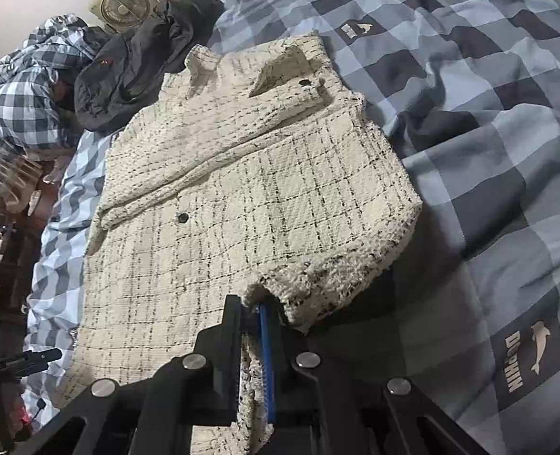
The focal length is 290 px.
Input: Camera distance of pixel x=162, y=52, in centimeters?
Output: 53.5
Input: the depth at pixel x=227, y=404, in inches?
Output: 2.7
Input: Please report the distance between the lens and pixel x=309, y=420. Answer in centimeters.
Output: 6.6
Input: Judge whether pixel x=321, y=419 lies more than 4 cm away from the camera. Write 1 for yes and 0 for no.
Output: 1
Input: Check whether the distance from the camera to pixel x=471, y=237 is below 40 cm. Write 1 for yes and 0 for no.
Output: 1
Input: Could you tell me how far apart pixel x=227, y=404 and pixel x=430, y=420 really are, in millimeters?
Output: 54
